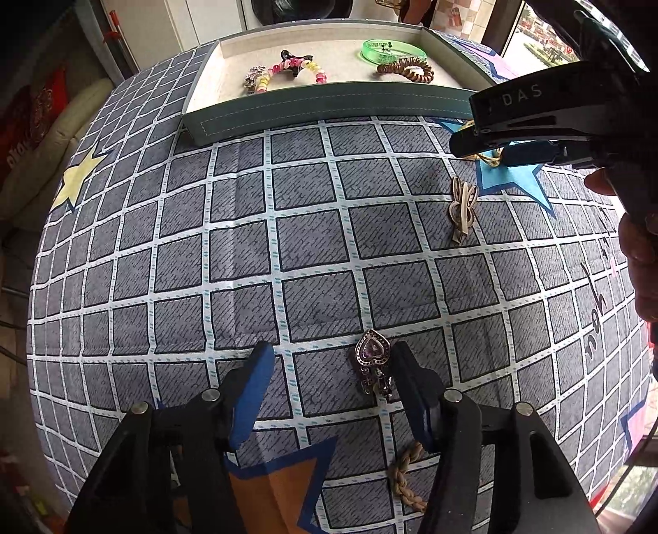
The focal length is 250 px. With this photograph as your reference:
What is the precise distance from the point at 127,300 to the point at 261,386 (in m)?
0.117

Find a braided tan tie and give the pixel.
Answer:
[399, 479]

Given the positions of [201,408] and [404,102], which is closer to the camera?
[201,408]

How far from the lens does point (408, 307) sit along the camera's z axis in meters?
0.129

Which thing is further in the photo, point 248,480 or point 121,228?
point 121,228

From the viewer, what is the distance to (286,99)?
0.469 feet

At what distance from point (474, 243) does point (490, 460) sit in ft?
0.455

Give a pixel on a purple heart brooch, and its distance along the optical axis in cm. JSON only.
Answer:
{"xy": [372, 353], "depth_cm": 12.1}

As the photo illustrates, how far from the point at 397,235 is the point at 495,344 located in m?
0.088

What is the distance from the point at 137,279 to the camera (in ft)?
0.438

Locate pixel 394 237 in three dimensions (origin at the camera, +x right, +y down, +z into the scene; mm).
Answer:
(36, -25, 141)

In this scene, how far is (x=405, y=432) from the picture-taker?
11.1 centimetres

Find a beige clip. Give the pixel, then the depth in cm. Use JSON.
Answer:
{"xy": [462, 210], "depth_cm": 14.3}

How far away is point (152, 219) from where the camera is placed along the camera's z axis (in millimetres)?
146

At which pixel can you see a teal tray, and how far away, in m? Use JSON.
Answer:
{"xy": [329, 110], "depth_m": 0.161}

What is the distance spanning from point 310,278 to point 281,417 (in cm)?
7.5

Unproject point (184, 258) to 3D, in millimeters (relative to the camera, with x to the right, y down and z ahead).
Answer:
(-90, -14, 137)

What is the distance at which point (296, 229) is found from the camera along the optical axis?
0.142 m

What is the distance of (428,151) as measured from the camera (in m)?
0.161

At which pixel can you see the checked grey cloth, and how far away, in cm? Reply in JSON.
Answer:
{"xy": [288, 247], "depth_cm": 13.9}

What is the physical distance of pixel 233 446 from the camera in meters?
0.062

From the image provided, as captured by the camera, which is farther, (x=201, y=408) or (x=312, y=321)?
(x=312, y=321)
